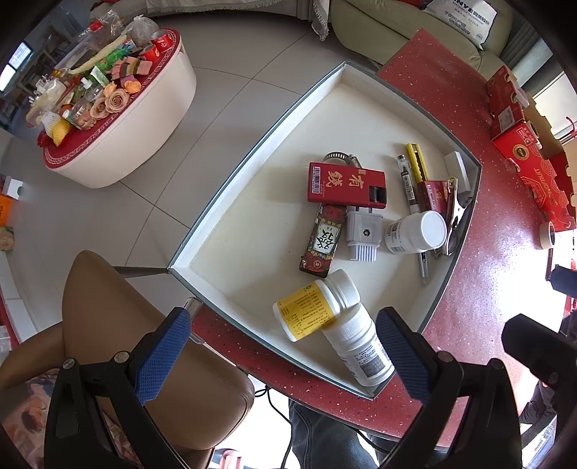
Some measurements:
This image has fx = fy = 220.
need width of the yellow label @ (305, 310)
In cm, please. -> about 3.4cm
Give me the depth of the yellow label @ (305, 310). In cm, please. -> about 15.2cm
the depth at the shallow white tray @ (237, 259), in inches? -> about 7.5in
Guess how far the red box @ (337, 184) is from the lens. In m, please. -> about 0.171m
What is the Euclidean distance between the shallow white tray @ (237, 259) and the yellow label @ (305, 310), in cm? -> about 7.5cm
